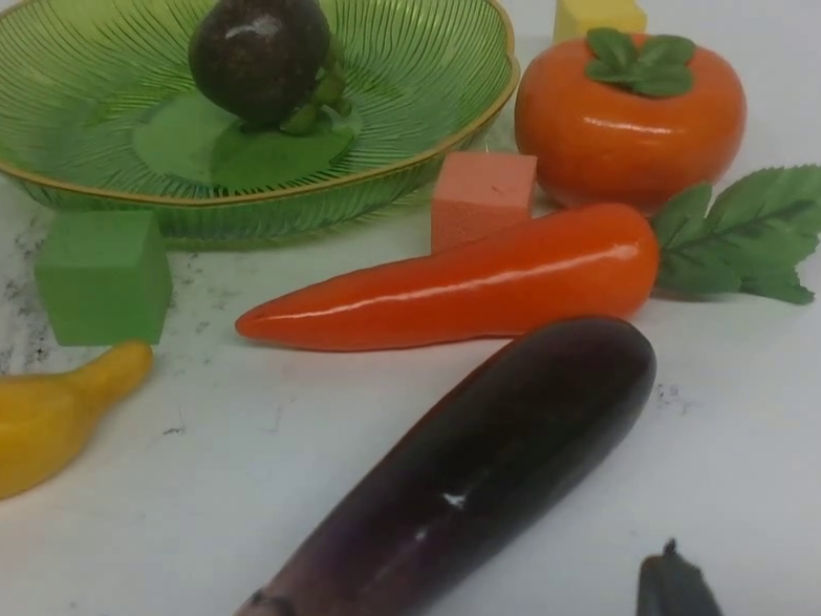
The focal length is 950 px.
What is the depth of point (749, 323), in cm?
34.0
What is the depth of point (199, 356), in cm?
33.3
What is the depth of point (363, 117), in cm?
45.0
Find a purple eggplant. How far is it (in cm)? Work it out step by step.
Pixel: (444, 492)
Edges: (355, 485), (451, 591)
Span in the image = √((451 - 355)² + (591 - 485)²) = 143 px
True span ≈ 3.6 cm
Depth = focal length · true span / span in the image = 950 · 3.6 / 143 = 23.9 cm
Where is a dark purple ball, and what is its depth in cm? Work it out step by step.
Pixel: (258, 52)
Edges: (189, 64), (326, 64)
Span in the image = 326 - 189 = 137 px
True span ≈ 5.8 cm
Depth = focal length · true span / span in the image = 950 · 5.8 / 137 = 40.2 cm
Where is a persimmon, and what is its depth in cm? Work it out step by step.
Pixel: (627, 115)
Edges: (515, 110), (743, 133)
Span in the image = √((743 - 515)² + (133 - 110)²) = 229 px
True span ≈ 8.4 cm
Depth = focal length · true span / span in the image = 950 · 8.4 / 229 = 34.8 cm
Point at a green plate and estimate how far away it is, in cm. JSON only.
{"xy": [55, 137], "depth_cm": 42.5}
